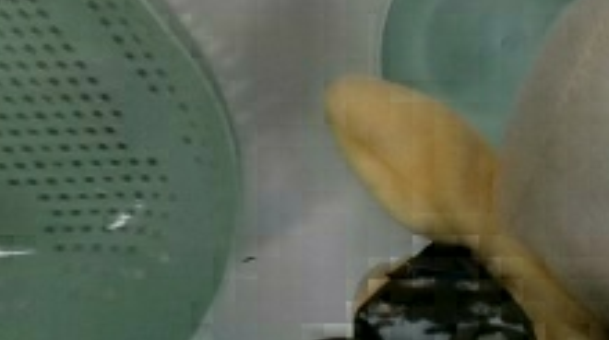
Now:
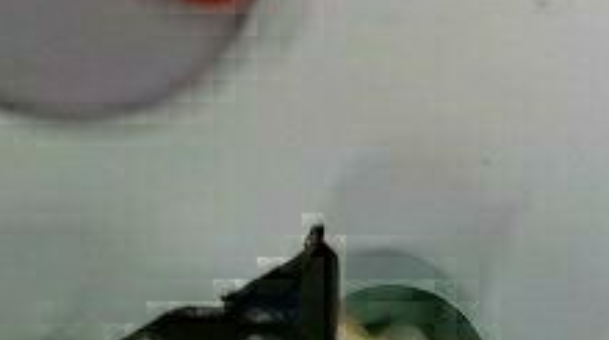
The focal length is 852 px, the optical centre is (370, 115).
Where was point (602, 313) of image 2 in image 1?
out of view
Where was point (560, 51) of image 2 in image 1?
out of view
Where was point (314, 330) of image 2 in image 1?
on the gripper
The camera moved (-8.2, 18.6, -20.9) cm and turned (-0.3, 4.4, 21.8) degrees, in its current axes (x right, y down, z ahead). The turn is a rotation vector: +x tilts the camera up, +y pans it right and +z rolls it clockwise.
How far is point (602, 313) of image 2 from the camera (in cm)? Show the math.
In image 1: out of view, so can't triangulate
Depth by eye ≈ 54.0 cm
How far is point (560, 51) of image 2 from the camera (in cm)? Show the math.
In image 1: out of view, so can't triangulate
Depth by eye ≈ 54.3 cm
